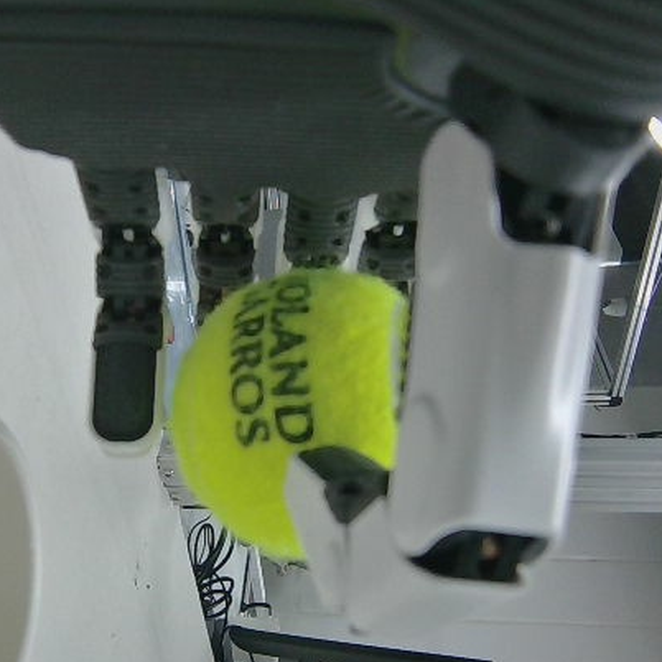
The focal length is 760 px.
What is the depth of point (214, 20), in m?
0.076
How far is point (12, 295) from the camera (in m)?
0.419
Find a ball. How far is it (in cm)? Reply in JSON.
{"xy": [290, 371], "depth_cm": 12.7}
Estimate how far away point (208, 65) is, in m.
0.081
